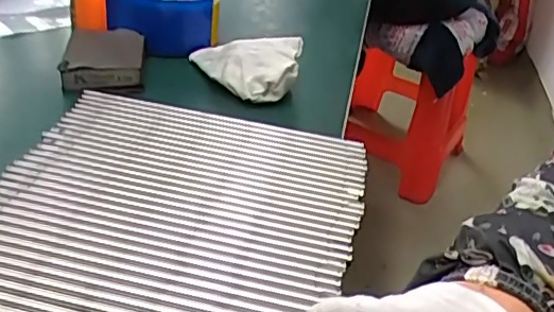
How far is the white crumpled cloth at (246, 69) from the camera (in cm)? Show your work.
Endpoints: (188, 57), (301, 53)
Actual span ≈ 10.7 cm
Apparent span = √((301 − 188)² + (57 − 53)²) = 113 px
Focal length ≈ 590 px
Depth = focal length × actual span / apparent span = 590 × 10.7 / 113 = 55.9 cm
